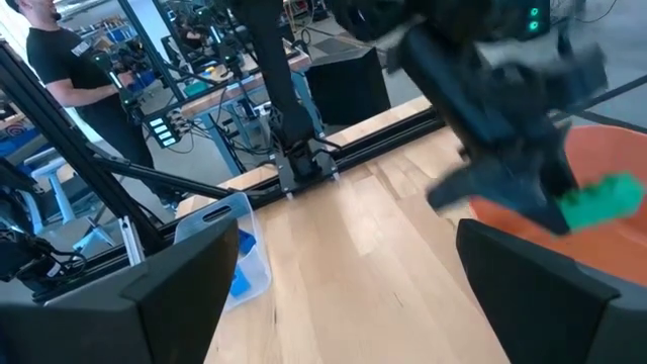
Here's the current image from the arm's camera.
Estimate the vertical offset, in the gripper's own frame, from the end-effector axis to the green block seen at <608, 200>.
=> 4.3 centimeters down
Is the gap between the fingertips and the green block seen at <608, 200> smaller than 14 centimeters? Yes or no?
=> no
